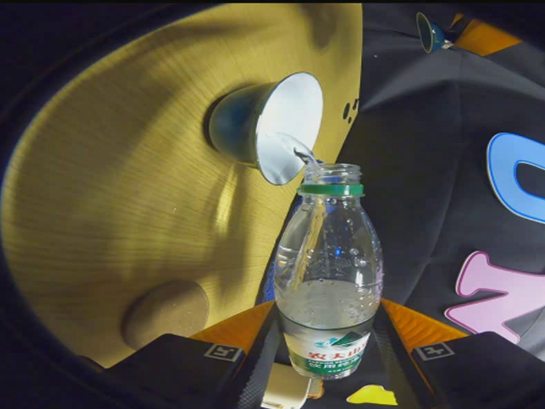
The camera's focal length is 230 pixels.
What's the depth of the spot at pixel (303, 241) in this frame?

4.3 inches

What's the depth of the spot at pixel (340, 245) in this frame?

4.0 inches

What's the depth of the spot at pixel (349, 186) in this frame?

4.2 inches

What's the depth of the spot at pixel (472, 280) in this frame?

13.2 inches

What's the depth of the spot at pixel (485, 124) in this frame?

17.0 inches

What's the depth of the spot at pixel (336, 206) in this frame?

4.3 inches

